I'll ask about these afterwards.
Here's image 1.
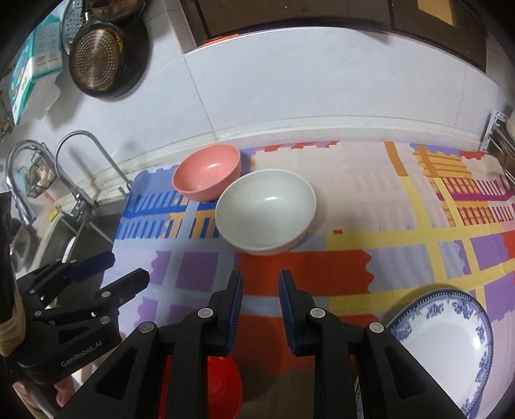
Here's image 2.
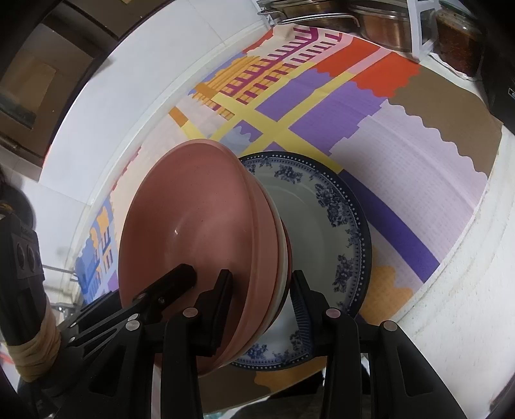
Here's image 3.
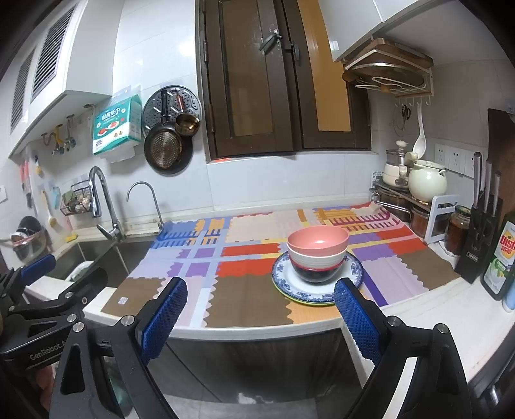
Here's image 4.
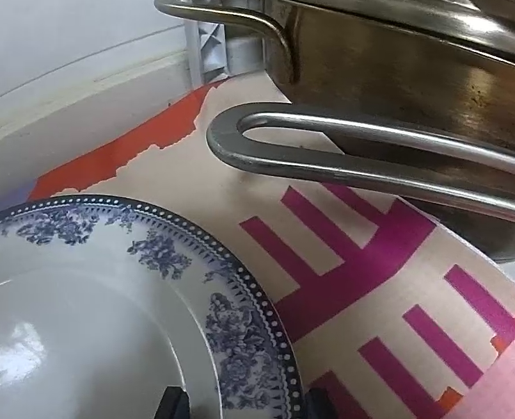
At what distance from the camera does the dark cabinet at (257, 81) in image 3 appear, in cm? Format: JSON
{"result_cm": 64.8}
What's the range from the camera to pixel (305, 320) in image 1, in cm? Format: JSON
{"result_cm": 7.3}
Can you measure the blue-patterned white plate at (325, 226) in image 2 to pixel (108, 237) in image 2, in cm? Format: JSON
{"result_cm": 48.3}
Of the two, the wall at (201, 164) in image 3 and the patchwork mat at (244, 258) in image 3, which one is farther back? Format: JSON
{"result": "wall"}
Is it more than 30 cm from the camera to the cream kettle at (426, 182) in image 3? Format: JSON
{"result": true}
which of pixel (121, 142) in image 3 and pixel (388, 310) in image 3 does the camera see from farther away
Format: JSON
{"result": "pixel (121, 142) in image 3"}
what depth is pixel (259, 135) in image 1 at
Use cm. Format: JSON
{"result_cm": 37.0}
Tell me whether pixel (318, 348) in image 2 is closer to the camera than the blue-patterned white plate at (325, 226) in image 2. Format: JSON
{"result": true}
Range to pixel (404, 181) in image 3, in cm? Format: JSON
{"result_cm": 59.7}
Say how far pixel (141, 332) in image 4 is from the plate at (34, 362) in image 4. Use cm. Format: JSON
{"result_cm": 4.6}
